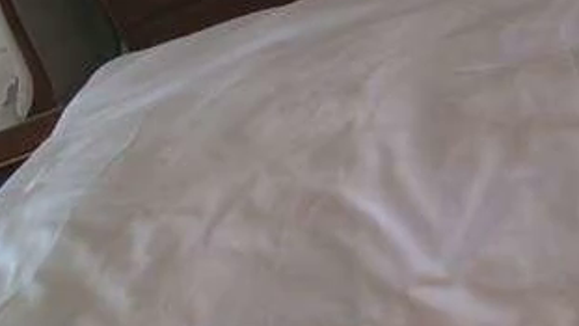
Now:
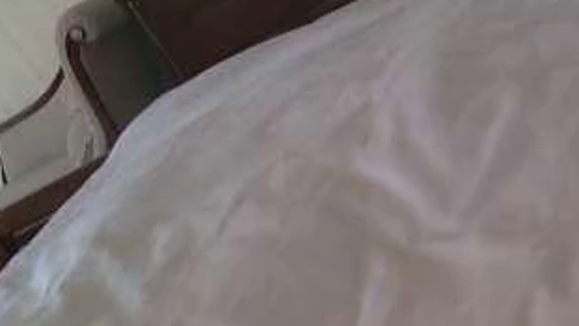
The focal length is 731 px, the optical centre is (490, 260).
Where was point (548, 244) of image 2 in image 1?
[532, 309]
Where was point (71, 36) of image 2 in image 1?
out of view
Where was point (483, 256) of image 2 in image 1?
[473, 310]
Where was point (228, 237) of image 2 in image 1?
[216, 248]
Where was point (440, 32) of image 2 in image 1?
[421, 60]
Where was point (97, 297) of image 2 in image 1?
[80, 292]
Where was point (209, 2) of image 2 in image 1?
out of view
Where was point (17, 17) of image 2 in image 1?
out of view
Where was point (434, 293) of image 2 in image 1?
out of view
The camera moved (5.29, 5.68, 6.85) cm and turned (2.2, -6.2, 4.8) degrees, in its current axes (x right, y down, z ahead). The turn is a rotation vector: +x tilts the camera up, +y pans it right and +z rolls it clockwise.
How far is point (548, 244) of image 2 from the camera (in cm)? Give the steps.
In image 1: (532, 309)
Lens distortion: small
With the camera's turn undone = (532, 309) rotated by (-2.2, 6.2, -4.8) degrees = (618, 331)
Disparity in y = 331 - 244 = 87 px
Pixels from centre = 331 - 260 = 71 px
Depth = (focal length * move down - pixels from centre * move ahead) / disparity = (731 * 5.68 - 71 * 6.85) / 87 = (4152.08 - 486.35) / 87 = 3665.73 / 87 = 42.1 cm
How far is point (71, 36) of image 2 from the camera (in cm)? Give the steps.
In image 1: out of view, so can't triangulate
Depth: about 264.2 cm
